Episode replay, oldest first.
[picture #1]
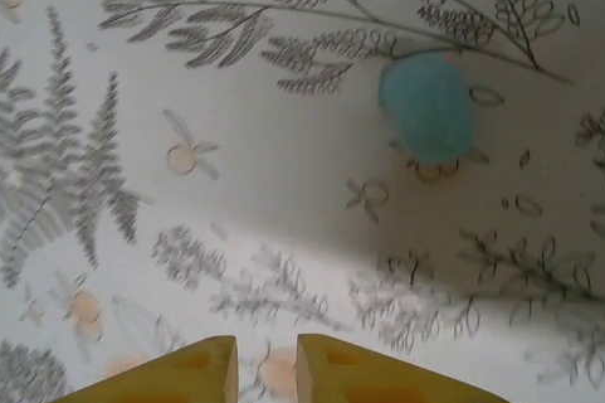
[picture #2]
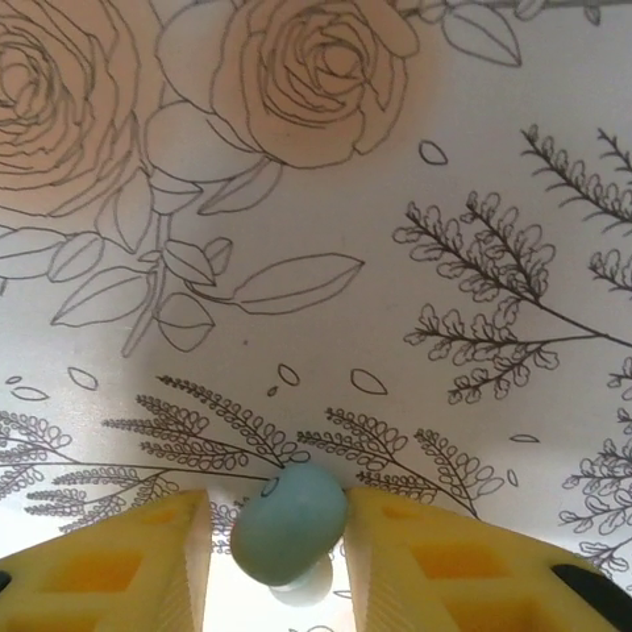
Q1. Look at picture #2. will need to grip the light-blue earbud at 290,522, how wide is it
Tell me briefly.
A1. Roughly 1.4 centimetres.

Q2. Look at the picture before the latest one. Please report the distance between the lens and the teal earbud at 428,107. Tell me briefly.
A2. It's about 9.4 centimetres away.

